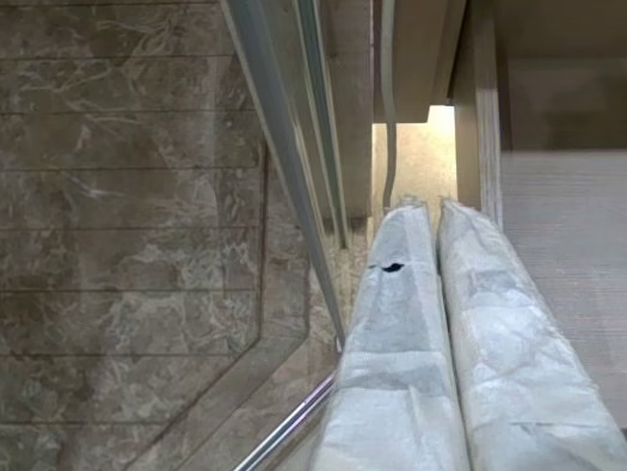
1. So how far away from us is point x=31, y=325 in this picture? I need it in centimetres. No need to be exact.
approx. 96 cm
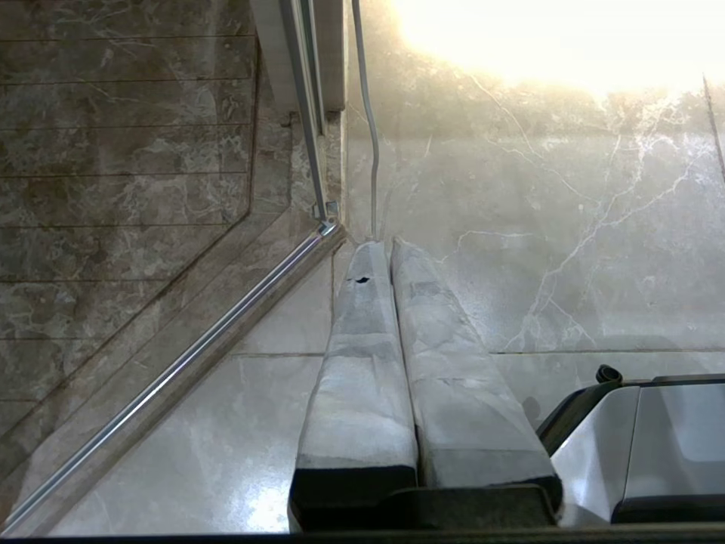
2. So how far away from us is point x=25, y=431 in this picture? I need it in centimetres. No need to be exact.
approx. 61 cm
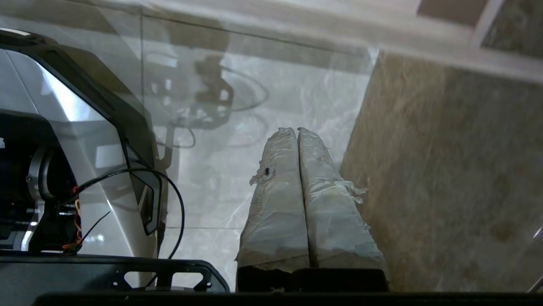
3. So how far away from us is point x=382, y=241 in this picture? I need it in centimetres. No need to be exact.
approx. 63 cm
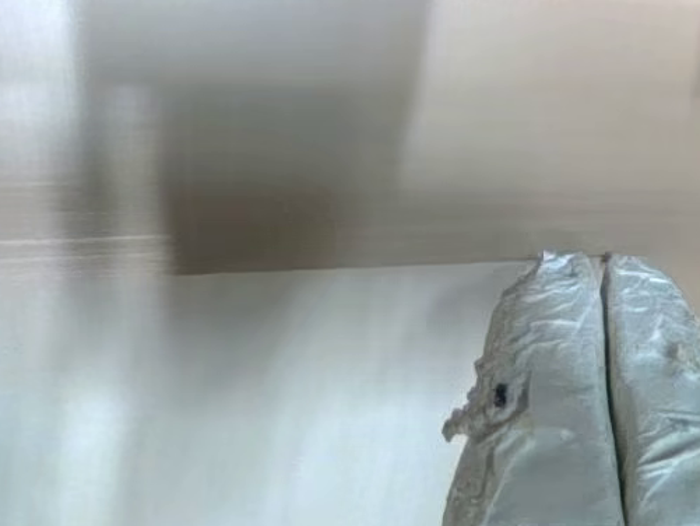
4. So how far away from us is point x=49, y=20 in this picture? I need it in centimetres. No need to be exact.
approx. 29 cm
